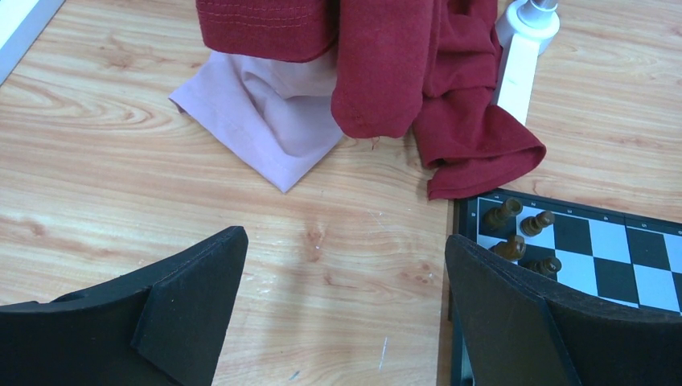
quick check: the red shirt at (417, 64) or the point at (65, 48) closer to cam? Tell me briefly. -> The red shirt at (417, 64), it seems.
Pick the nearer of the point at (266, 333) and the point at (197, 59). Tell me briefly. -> The closer one is the point at (266, 333).
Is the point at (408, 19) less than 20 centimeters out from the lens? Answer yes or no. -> Yes.
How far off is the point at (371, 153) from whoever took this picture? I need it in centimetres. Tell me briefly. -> The depth is 31.2 centimeters.
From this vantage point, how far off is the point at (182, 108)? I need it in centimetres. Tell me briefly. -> Approximately 30.9 centimeters.
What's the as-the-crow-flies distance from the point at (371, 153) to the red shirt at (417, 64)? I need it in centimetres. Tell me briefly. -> That's roughly 15.0 centimeters.
